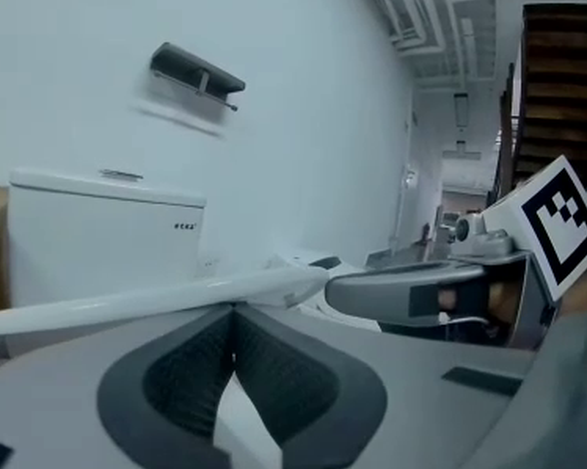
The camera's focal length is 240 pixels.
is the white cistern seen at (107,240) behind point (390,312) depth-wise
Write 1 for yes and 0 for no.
1
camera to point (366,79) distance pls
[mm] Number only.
1541
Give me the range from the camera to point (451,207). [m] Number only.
5.580
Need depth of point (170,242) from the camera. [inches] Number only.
16.2
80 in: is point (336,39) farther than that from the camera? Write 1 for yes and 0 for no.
0
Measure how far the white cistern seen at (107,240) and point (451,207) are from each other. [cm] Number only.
672.9
